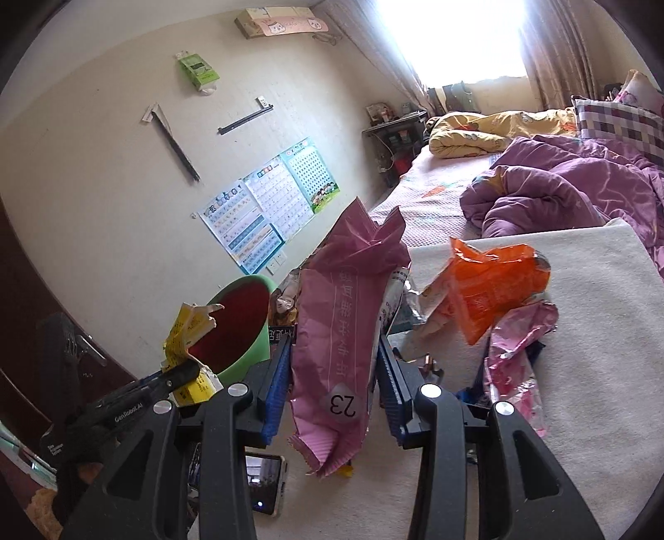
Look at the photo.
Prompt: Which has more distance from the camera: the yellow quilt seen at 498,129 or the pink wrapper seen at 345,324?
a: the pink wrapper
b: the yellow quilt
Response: b: the yellow quilt

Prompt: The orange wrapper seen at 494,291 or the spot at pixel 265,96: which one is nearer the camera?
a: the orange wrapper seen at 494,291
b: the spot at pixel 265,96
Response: a: the orange wrapper seen at 494,291

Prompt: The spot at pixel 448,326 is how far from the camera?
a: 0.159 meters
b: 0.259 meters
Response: b: 0.259 meters

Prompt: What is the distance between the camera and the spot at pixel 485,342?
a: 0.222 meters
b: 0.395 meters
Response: a: 0.222 meters

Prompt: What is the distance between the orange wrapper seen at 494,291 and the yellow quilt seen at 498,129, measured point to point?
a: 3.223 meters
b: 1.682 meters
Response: b: 1.682 meters

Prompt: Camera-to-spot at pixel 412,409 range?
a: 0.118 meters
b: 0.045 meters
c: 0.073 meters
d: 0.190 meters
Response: c: 0.073 meters

